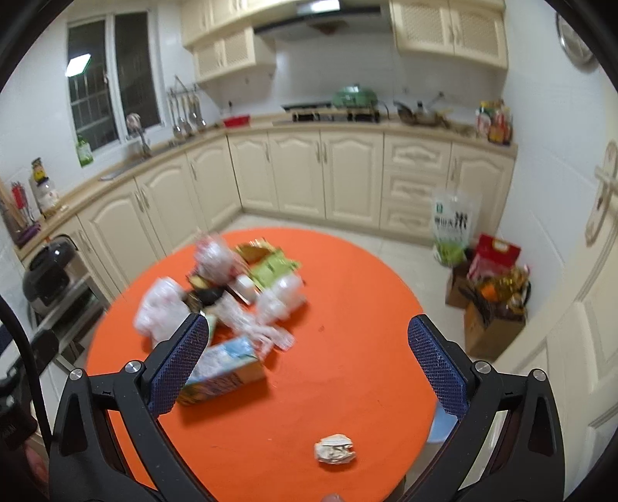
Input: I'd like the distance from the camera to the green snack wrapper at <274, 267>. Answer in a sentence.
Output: The estimated depth of the green snack wrapper at <274, 267> from the camera is 401 millimeters.
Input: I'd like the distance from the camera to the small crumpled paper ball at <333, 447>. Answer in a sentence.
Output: The estimated depth of the small crumpled paper ball at <333, 447> from the camera is 167 millimeters.
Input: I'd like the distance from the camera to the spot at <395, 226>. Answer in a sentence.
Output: The estimated depth of the spot at <395, 226> from the camera is 1555 millimeters.
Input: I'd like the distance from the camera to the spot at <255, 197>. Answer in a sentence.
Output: The estimated depth of the spot at <255, 197> from the camera is 1957 millimeters.
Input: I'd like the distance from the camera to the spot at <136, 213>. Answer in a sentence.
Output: The estimated depth of the spot at <136, 213> from the camera is 1181 millimeters.
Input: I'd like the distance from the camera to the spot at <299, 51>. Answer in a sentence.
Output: The estimated depth of the spot at <299, 51> from the camera is 1555 millimeters.
